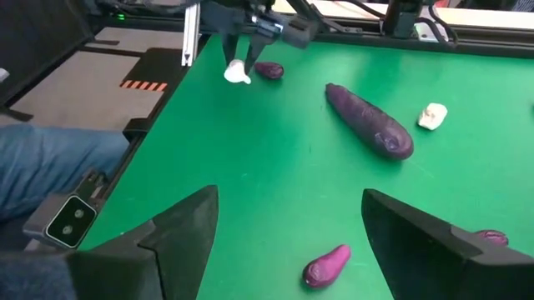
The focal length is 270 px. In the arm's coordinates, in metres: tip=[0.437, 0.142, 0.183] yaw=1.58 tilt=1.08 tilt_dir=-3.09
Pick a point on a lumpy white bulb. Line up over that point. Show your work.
Lumpy white bulb: at (236, 72)
Going straight down, the gripper lands: below the image
Error right in the image ~ -0.066 m
Error up in the image ~ 0.275 m
Image right, in the arm's axes = (cos(yaw), sin(yaw)) = (cos(1.58), sin(1.58)) = (-0.009, 1.000)
Image up, in the arm's axes = (-sin(yaw), cos(yaw)) = (-1.000, -0.009)
Move = error right * image right + error up * image up = -0.066 * (-0.009, 1.000) + 0.275 * (-1.000, -0.009) = (-0.274, -0.068) m
New position = tip + move = (0.437, 0.142) + (-0.274, -0.068) = (0.163, 0.074) m
Distance to move = sqrt((-0.274)**2 + (-0.068)**2) = 0.282 m
Lined up already (within 0.02 m)? 0.282 >= 0.02, so no
